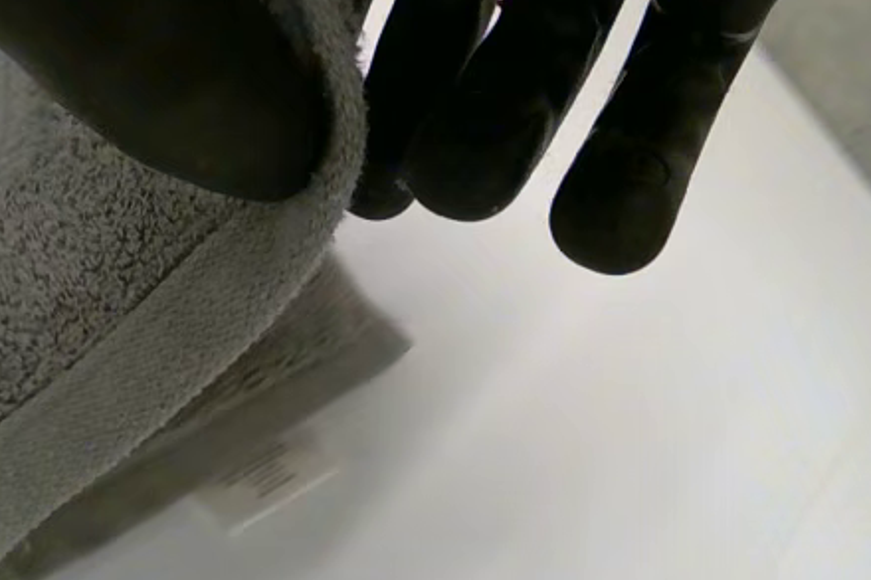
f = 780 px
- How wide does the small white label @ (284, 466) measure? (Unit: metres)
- It's about 0.019 metres across.
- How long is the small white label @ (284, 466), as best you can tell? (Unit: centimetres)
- Roughly 4.2 centimetres at its longest.
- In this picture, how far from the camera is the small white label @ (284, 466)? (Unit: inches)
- Its depth is about 10.0 inches.
